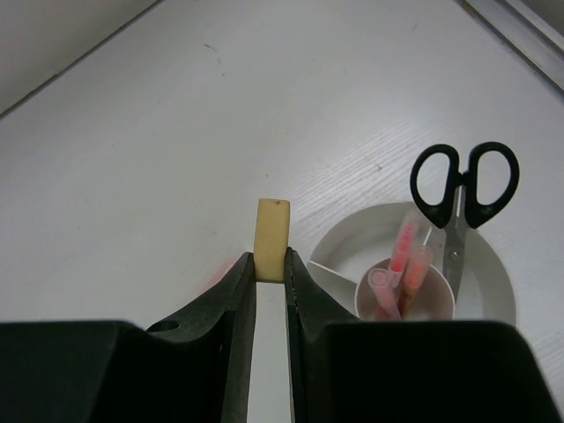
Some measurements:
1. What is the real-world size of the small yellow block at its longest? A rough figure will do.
~32 millimetres.
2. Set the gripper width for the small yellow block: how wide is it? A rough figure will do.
~13 millimetres.
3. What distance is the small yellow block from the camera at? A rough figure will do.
~140 millimetres.
